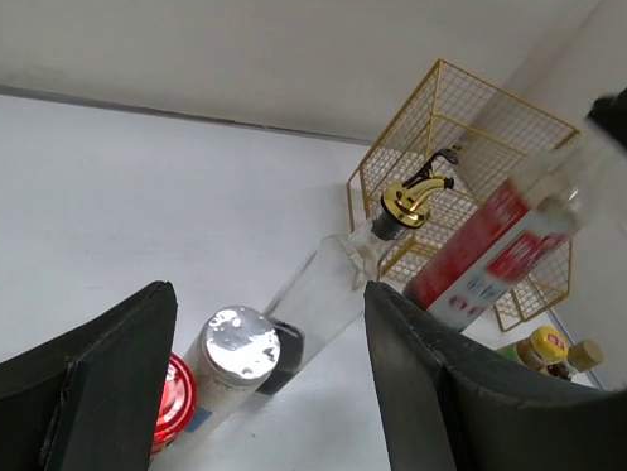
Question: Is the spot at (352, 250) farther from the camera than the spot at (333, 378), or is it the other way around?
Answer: The spot at (333, 378)

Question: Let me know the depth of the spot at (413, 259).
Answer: 29.1 inches

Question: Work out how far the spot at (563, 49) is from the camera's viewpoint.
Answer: 36.1 inches

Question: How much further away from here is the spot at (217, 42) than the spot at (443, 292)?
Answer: 10.3 inches

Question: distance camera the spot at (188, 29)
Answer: 24.4 inches

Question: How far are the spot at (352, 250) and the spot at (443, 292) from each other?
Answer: 3.3 inches

